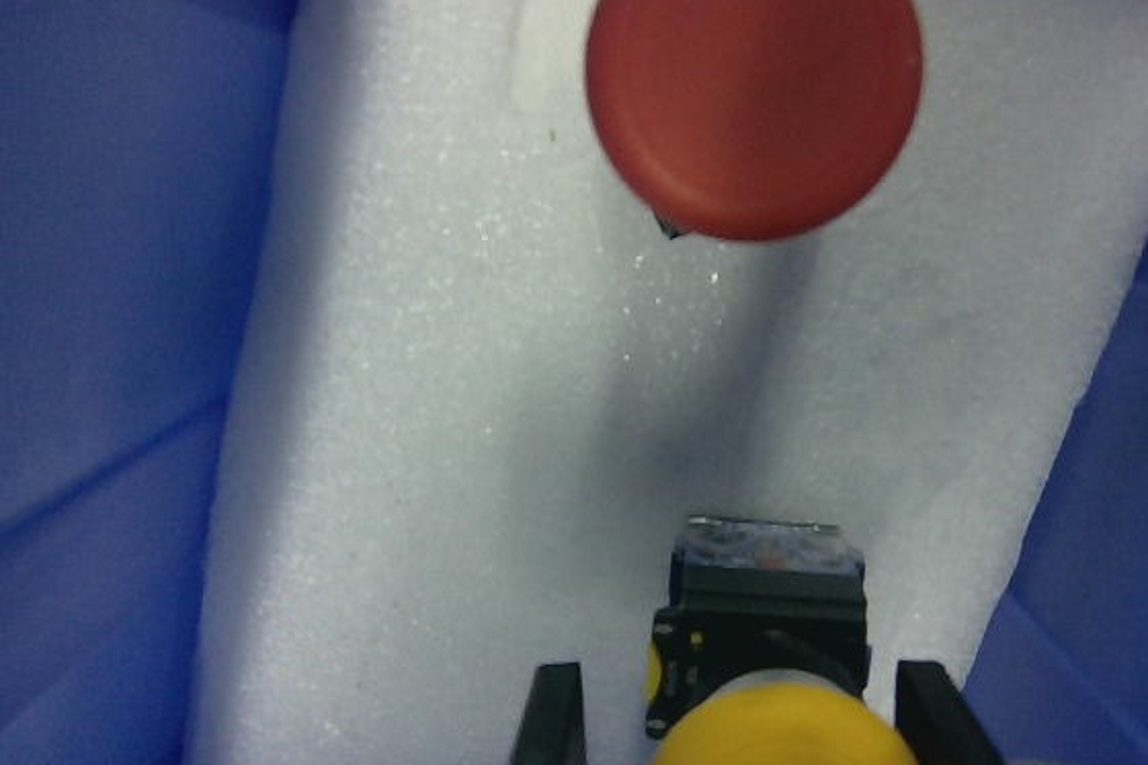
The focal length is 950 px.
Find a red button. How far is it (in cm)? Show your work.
Location: (753, 44)
Endpoints: (587, 65), (921, 65)
Span in the image = 921 − 587 = 334 px
Real span ≈ 3.7 cm
Depth = focal length × real span / span in the image = 950 × 3.7 / 334 = 10.5 cm
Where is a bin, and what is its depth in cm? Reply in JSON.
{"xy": [1144, 657], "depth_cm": 16.5}
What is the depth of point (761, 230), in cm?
10.9
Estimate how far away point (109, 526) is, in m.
0.15
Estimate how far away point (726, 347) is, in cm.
19.2
